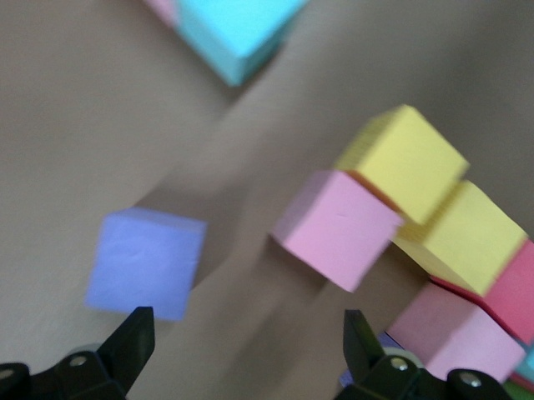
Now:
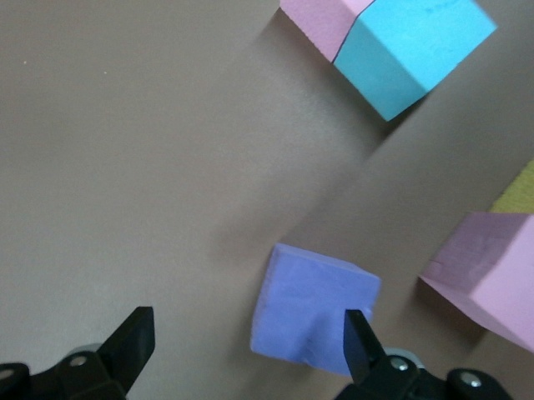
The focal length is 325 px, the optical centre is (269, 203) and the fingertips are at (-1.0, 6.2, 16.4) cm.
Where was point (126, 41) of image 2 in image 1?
out of view
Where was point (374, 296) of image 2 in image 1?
[197, 249]
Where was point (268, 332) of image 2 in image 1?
[101, 286]
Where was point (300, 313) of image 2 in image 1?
[130, 268]
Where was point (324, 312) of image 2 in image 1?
[152, 266]
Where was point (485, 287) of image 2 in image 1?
[297, 237]
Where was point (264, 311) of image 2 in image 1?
[97, 269]
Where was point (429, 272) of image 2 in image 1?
[274, 227]
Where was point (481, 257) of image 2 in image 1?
[304, 210]
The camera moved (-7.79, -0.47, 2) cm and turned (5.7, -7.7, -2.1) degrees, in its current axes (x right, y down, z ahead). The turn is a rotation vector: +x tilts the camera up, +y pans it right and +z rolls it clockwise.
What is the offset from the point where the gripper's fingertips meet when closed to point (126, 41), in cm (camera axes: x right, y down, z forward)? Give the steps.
In image 1: out of view, so can't triangulate
Estimated depth ≈ 24.0 cm
Right of the camera ≈ -10.7 cm
Down from the camera ≈ -12.2 cm
From the fingertips = (right, down, depth) - fingertips = (-10.7, -12.2, 24.0) - (-1.0, 6.2, 16.4) = (-9.7, -18.4, 7.6) cm
Between the fingers? no
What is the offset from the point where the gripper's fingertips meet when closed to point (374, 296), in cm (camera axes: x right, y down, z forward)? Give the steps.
In image 1: (197, 249)
Lens distortion: small
With the camera's turn undone = (197, 249) rotated by (-5.7, 7.7, 2.1) degrees = (239, 279)
Disparity in x = 239 - 374 = -135 px
Pixels from centre = 239 - 269 = -30 px
Depth = (focal length × move right - pixels from centre × move ahead) / disparity = (325 × (-7.79) - (-30) × 2) / (-135) = (-2531.75 - (-60)) / (-135) = -2471.75 / (-135) = 18.3 cm
Right of the camera = (x - centre x) × depth / focal length = (374 - 269) × 18.3 / 325 = 5.9 cm
Down from the camera = (y - centre y) × depth / focal length = (296 - 203) × 18.3 / 325 = 5.2 cm
From the fingertips = (right, down, depth) - fingertips = (5.9, 5.2, 18.3) - (-1.0, 6.2, 16.4) = (6.9, -1.0, 1.9) cm
Between the fingers? no
